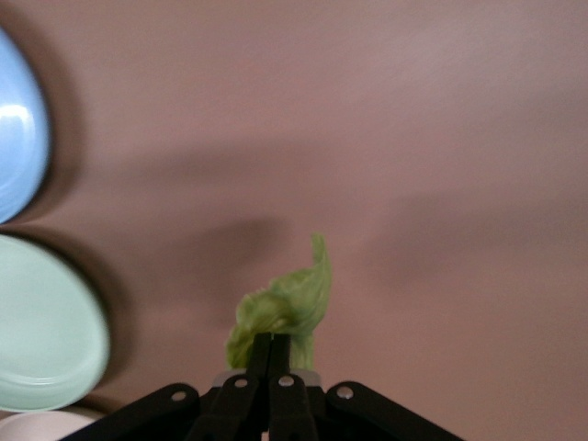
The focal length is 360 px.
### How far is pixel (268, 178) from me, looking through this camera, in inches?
12.0 inches

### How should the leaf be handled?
Grip it gently to avoid crushing it.

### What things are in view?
A blue dish, a pale green dish, part of a whitish dish, a leafy green piece and a black gripper are in view.

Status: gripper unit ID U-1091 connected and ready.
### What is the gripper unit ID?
U-1091

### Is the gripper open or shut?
The gripper's fingers are closed together.

